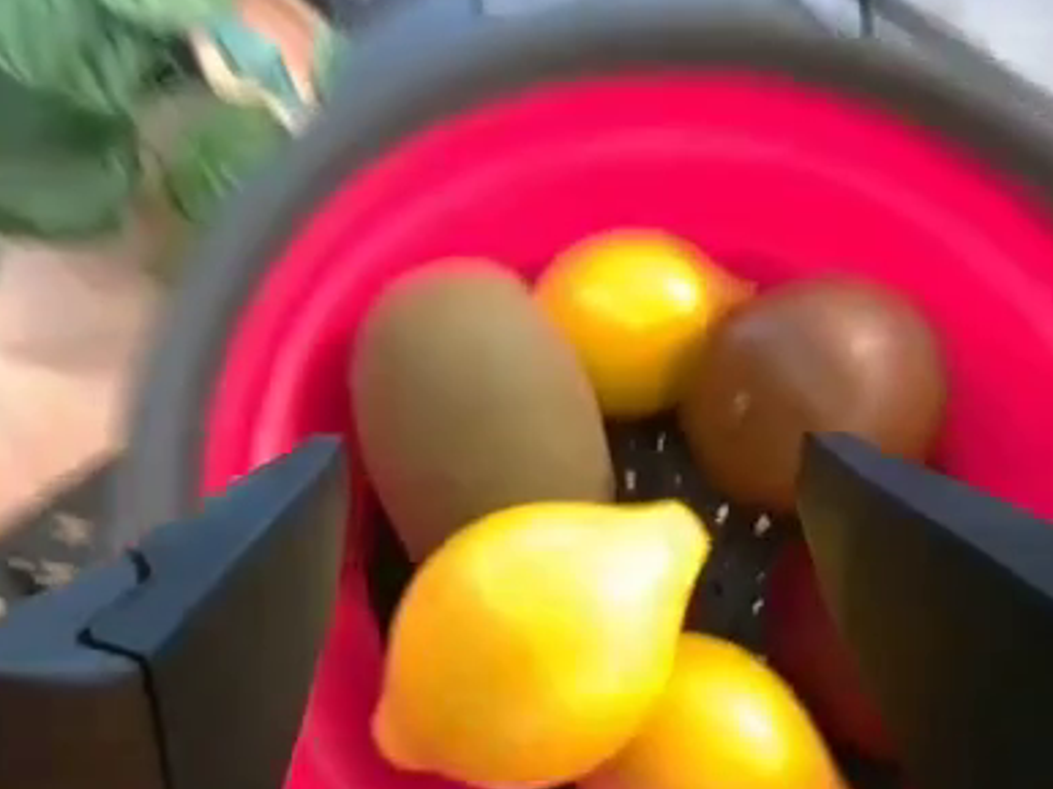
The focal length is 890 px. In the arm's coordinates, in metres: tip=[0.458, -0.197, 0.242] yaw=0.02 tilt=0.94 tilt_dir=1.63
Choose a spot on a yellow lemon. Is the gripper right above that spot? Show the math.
Yellow lemon: at (530, 634)
Spot straight below the gripper: (583, 557)
Gap right in the picture ≈ -0.008 m
Gap up in the picture ≈ -0.012 m
Picture right, in the arm's axes = (cos(yaw), sin(yaw)) = (cos(0.02), sin(0.02)) = (1.000, 0.020)
Picture up, in the arm's axes = (-sin(yaw), cos(yaw)) = (-0.020, 1.000)
Move = gap right × picture right + gap up × picture up = -0.008 × (1.000, 0.020) + (-0.012) × (-0.020, 1.000) = (-0.008, -0.012) m
New position = tip + move = (0.458, -0.197) + (-0.008, -0.012) = (0.450, -0.209) m
Length of the move = √((-0.008)² + (-0.012)²) = 0.014 m
Lined up (within 0.02 m)? 0.014 < 0.02, so yes
